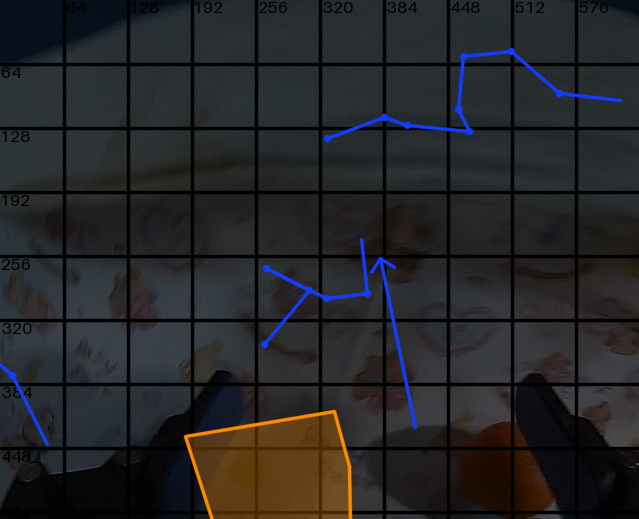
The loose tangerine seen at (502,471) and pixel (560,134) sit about 130 mm from each other.
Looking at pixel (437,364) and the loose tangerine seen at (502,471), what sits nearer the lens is the loose tangerine seen at (502,471).
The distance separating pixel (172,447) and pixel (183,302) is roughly 109 mm.
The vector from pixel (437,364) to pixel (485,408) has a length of 40 mm.
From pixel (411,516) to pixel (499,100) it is 161 mm.
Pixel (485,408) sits 175 mm from the camera.
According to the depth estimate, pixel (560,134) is 59 mm from the camera.
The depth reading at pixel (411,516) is 139 mm.
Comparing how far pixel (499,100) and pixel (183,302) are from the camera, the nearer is pixel (499,100).
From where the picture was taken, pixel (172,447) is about 74 mm away.
